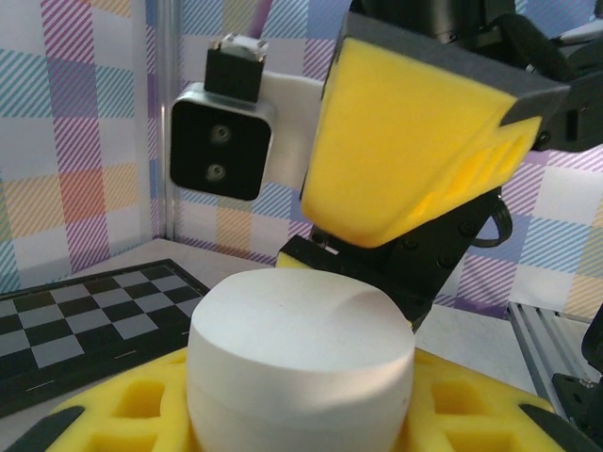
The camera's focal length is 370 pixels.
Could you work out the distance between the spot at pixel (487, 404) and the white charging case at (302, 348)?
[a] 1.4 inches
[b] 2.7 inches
[a]
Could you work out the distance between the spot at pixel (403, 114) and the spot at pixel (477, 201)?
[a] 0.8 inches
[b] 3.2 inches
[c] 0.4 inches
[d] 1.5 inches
[b]
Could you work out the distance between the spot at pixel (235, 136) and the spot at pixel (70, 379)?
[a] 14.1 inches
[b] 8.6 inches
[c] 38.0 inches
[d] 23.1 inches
[a]
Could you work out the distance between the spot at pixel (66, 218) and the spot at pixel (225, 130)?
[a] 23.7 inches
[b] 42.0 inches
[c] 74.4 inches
[a]
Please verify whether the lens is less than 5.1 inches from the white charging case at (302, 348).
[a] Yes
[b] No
[a]
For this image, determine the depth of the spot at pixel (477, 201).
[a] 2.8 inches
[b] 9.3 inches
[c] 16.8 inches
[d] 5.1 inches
[d]
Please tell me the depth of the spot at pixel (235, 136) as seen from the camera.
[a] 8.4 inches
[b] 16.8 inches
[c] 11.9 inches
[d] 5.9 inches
[d]
